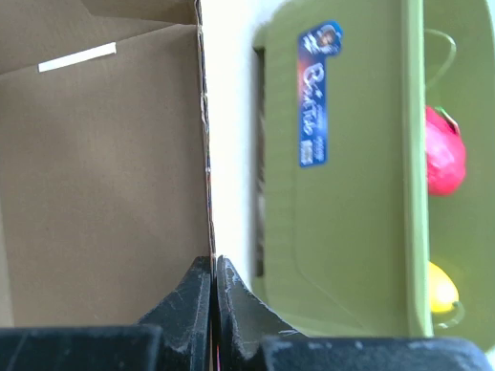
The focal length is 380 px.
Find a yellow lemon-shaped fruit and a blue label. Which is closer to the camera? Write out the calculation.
Yellow lemon-shaped fruit: at (443, 293), depth ≈ 39.4 cm
Blue label: at (320, 42), depth ≈ 31.0 cm
Comparison: 31.0 < 39.4
Closer: blue label
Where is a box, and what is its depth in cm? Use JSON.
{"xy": [57, 192], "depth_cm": 18.1}
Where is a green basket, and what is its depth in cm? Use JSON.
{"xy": [355, 227], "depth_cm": 27.8}
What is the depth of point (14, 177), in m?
0.192
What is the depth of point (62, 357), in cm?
3.2
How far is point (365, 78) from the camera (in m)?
0.277
